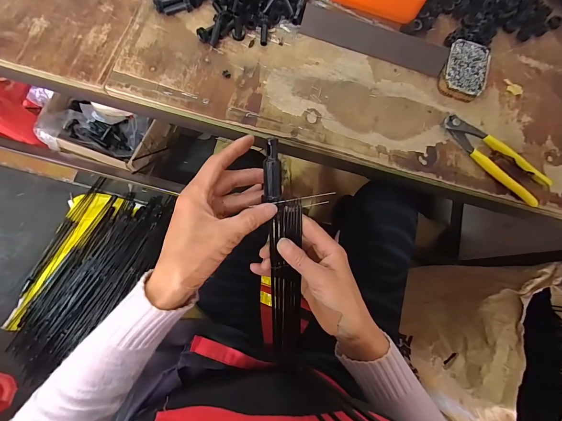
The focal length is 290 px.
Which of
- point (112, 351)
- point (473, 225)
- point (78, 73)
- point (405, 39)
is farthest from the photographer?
point (473, 225)

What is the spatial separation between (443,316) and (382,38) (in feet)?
1.789

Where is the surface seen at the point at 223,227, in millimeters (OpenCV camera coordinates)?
(-51, 16, 263)

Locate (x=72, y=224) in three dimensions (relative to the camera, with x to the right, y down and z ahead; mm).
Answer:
(-726, 49, 1017)

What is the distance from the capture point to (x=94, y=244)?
1004 millimetres

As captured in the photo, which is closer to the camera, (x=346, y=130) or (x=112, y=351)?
(x=112, y=351)

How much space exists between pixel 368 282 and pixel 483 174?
21.8 centimetres

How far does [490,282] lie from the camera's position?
0.636 meters

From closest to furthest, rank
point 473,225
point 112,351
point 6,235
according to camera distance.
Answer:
point 112,351
point 473,225
point 6,235

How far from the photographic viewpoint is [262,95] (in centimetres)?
40.7

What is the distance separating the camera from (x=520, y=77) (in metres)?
0.446

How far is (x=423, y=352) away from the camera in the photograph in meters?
0.591

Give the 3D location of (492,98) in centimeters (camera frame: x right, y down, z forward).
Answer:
(31.3, -16.6, 43.3)

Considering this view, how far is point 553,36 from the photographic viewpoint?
1.544 ft

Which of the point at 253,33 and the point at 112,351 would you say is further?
the point at 253,33

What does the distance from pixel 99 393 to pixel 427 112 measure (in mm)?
515

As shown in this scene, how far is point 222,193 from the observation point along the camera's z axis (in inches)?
11.69

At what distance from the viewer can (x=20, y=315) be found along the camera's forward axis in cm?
93.0

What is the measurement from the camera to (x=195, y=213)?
0.260 m

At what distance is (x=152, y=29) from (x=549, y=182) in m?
0.579

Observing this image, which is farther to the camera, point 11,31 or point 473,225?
point 473,225

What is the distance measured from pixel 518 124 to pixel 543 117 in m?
0.039

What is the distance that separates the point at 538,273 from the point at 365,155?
0.463 metres
